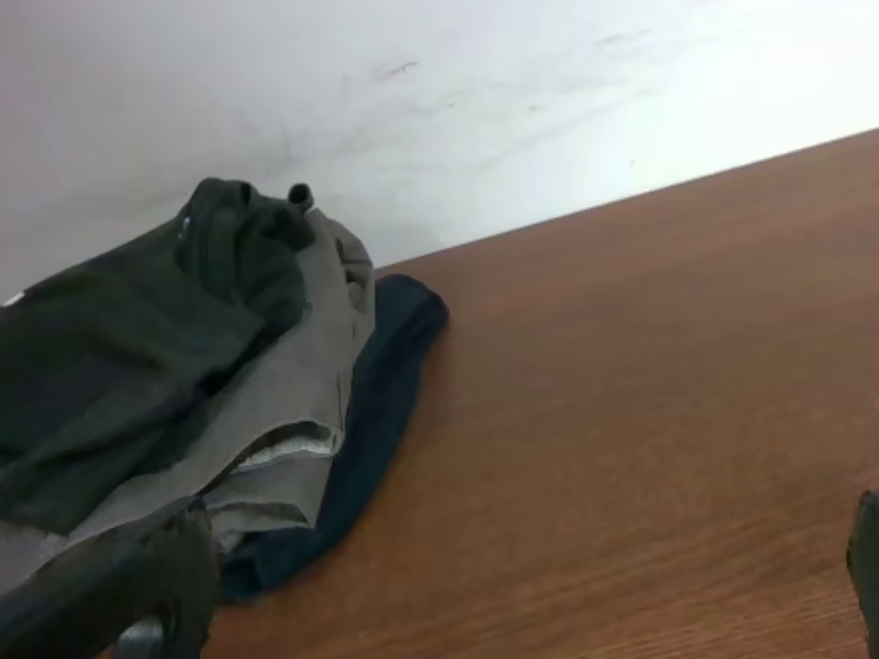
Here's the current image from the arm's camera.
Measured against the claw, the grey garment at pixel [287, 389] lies left.
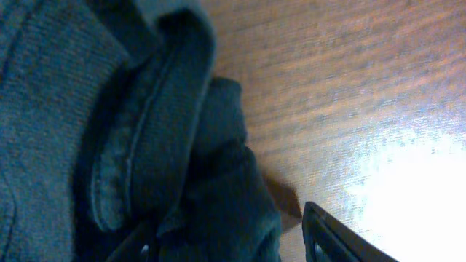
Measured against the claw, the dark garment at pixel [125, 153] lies left.
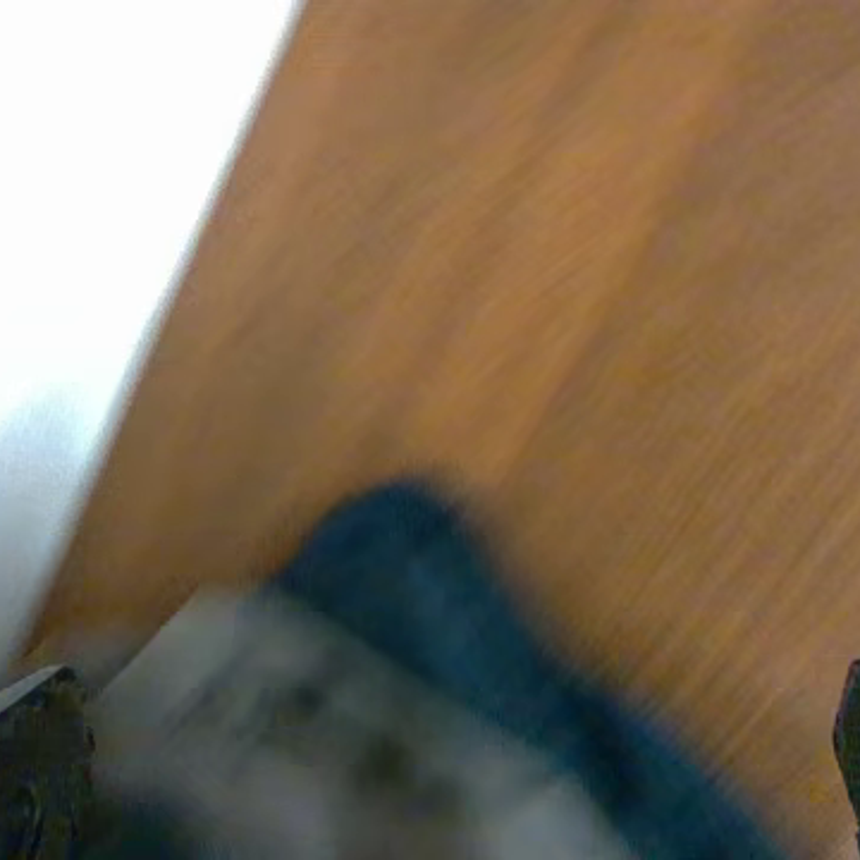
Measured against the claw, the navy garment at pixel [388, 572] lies left.
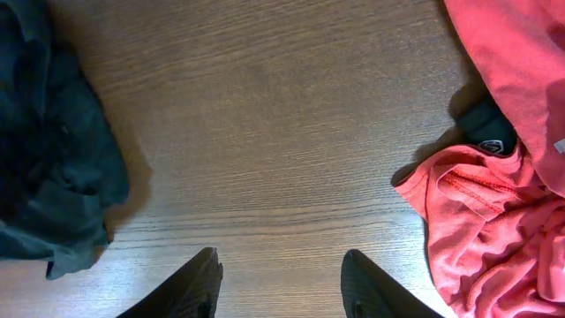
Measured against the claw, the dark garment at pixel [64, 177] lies left.
